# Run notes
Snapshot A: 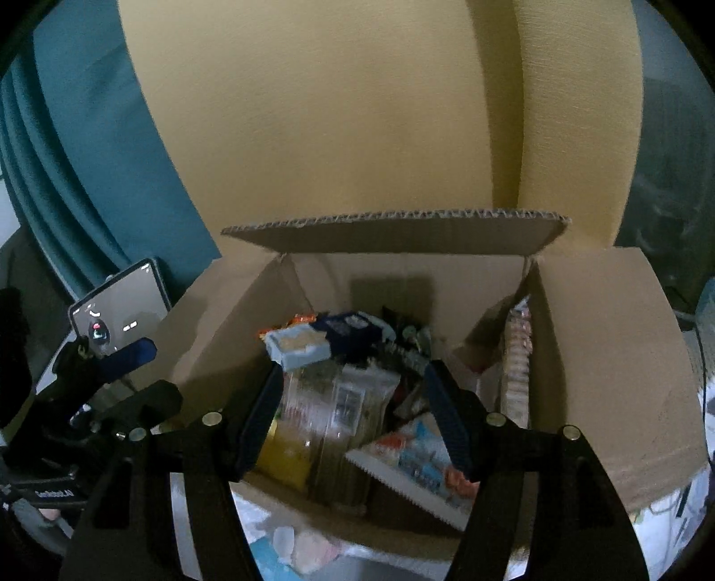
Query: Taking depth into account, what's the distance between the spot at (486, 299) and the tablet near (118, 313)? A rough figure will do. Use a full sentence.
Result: The segment joining the spot at (486, 299) and the tablet near (118, 313) has a length of 54cm.
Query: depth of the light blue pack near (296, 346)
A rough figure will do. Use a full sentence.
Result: The z-distance from the camera to the light blue pack near (296, 346) is 24cm.
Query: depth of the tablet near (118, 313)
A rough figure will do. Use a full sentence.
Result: Seen from the camera, the tablet near (118, 313) lies at a depth of 33cm.
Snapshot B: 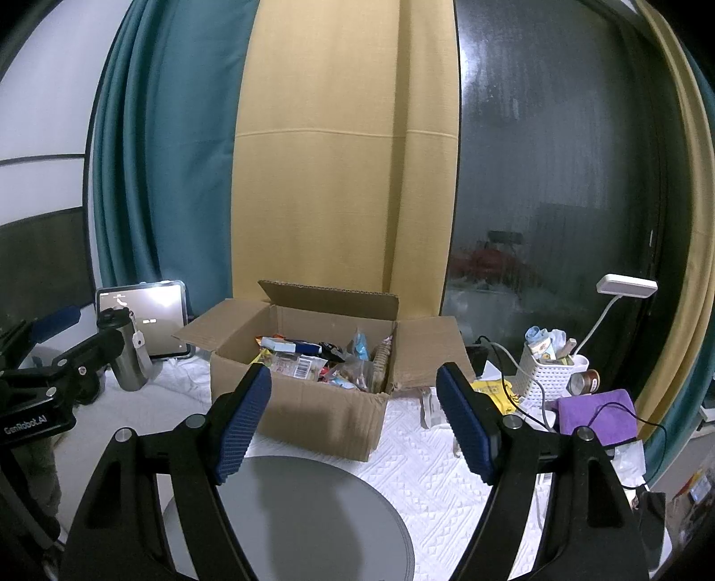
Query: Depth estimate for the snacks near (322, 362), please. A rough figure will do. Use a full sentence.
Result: The image puts the snacks near (322, 362) at a depth of 47cm.
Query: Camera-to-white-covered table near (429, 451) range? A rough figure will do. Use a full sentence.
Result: The white-covered table near (429, 451) sits 38cm from the camera.
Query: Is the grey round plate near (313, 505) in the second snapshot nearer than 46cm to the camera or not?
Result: yes
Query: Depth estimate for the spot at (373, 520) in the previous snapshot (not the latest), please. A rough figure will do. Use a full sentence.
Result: Along the camera's viewing axis, the spot at (373, 520) in the previous snapshot (not the latest) is 17cm out.
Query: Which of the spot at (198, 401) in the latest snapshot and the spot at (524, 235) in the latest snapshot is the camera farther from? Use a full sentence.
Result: Comparing the spot at (198, 401) in the latest snapshot with the spot at (524, 235) in the latest snapshot, the object at greater depth is the spot at (524, 235) in the latest snapshot.
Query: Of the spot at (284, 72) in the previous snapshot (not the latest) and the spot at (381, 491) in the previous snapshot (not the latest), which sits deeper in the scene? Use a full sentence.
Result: Of the spot at (284, 72) in the previous snapshot (not the latest) and the spot at (381, 491) in the previous snapshot (not the latest), the camera is farther from the spot at (381, 491) in the previous snapshot (not the latest).
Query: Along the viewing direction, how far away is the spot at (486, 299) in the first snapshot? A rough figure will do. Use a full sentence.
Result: The camera is separated from the spot at (486, 299) in the first snapshot by 26cm.
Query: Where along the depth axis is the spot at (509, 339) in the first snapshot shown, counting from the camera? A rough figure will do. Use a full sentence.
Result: The camera is separated from the spot at (509, 339) in the first snapshot shown by 20cm.
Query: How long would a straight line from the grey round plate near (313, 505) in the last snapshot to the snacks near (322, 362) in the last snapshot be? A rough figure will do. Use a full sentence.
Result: As the crow flies, the grey round plate near (313, 505) in the last snapshot to the snacks near (322, 362) in the last snapshot is 25cm.
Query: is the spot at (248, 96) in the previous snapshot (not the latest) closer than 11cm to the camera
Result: no
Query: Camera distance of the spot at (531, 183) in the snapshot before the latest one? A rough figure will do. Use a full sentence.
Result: From the lens, the spot at (531, 183) in the snapshot before the latest one is about 16cm away.
